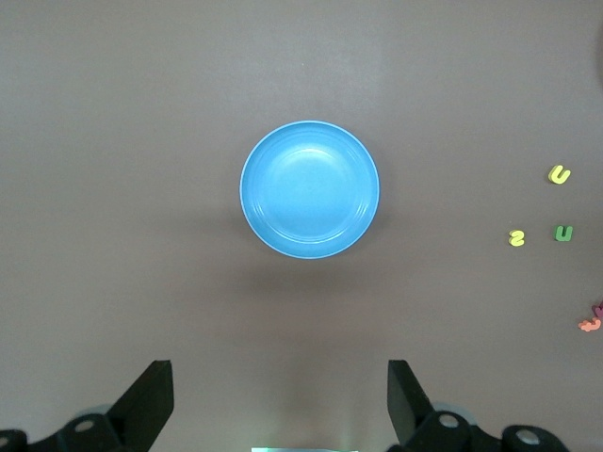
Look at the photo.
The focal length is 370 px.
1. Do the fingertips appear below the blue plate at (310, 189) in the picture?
yes
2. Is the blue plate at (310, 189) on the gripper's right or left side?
right
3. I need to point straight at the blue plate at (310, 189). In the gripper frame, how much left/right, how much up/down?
right 1.8 cm; up 8.8 cm
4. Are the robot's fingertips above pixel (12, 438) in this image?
yes
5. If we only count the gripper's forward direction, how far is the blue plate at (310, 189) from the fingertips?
37.8 cm
